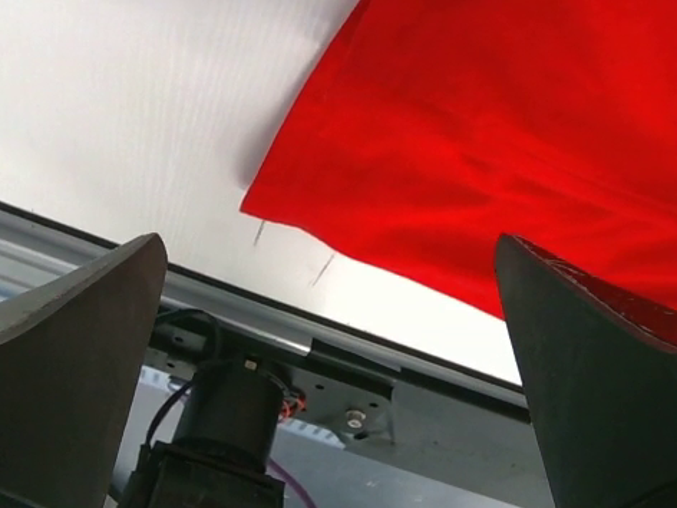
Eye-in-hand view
[INFO] the red fabric seen at (554,71) L-R distance from jaws (inches; positive means right): 3.1
[INFO] the red fabric seen at (554,71) range from camera (inches): 7.7
